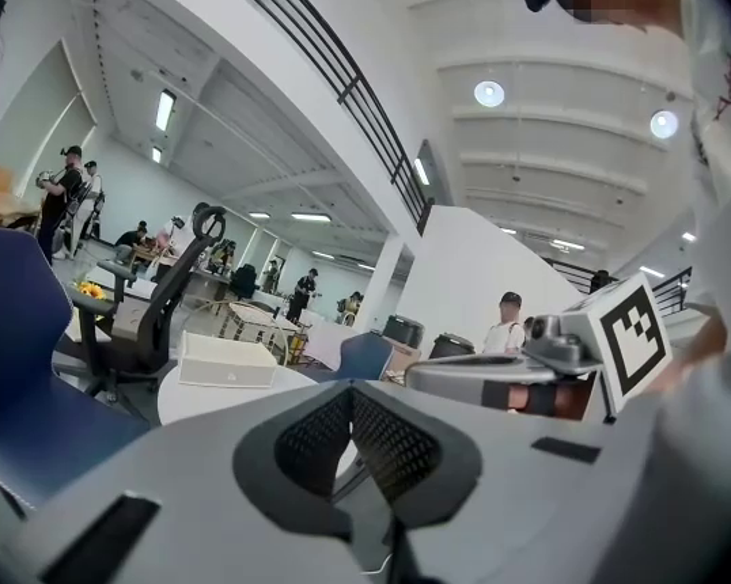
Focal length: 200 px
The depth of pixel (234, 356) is 1.5 ft.
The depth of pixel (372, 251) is 17.4 ft.
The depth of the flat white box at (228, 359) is 1.4 ft.
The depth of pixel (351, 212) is 12.6 ft.
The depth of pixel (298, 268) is 19.1 ft.
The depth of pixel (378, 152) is 8.5 ft.
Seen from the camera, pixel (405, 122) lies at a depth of 9.8 ft.
